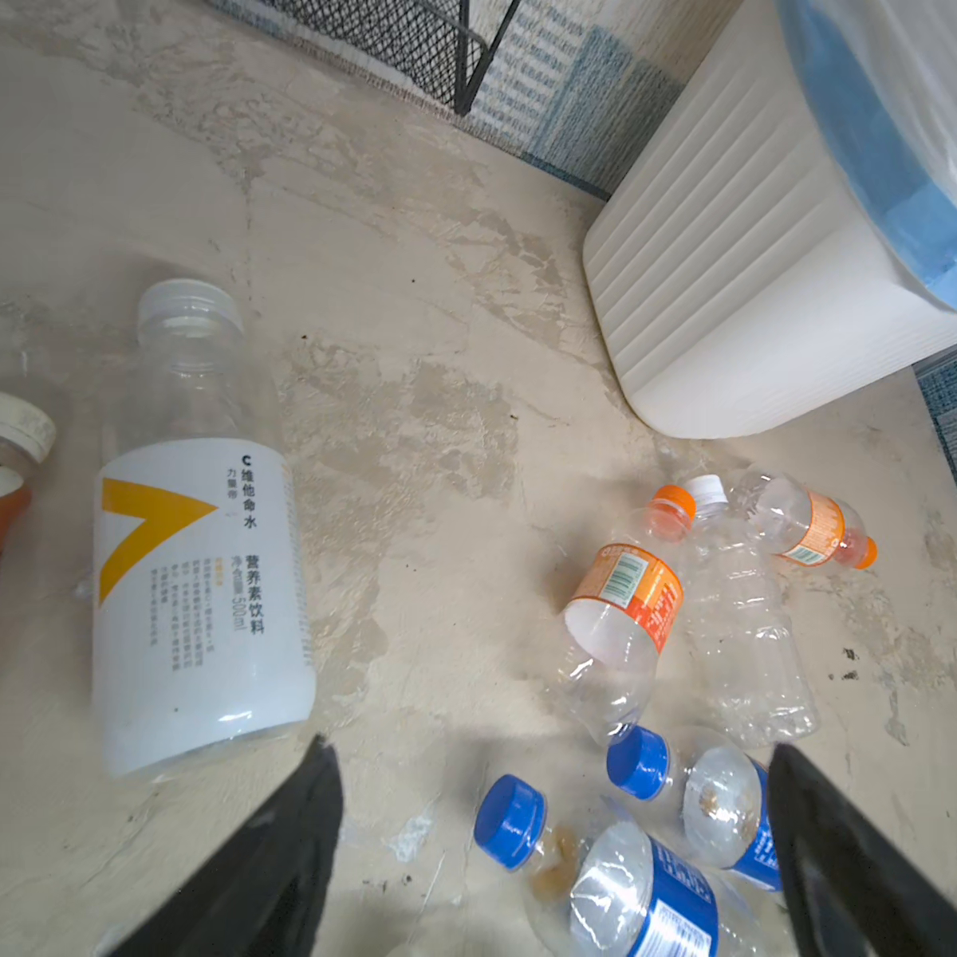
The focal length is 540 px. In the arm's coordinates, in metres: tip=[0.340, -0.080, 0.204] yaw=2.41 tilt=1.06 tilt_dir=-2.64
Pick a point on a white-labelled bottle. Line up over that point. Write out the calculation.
White-labelled bottle: at (203, 652)
Spot straight below the gripper: (329, 774)
Offset right in the image ≈ -0.058 m
Offset up in the image ≈ 0.031 m
Image right, in the arm's axes = (cos(yaw), sin(yaw)) = (cos(2.41), sin(2.41)) = (-0.744, 0.668)
Image up, in the arm's axes = (-sin(yaw), cos(yaw)) = (-0.668, -0.744)
Move = offset right × image right + offset up × image up = -0.058 × (-0.744, 0.668) + 0.031 × (-0.668, -0.744) = (0.022, -0.062) m
Goal = tip + move = (0.340, -0.080) + (0.022, -0.062) = (0.362, -0.142) m
Length of the move = √(0.022² + (-0.062)²) = 0.066 m
Lined up already (within 0.02 m)? 0.066 ≥ 0.02, so no
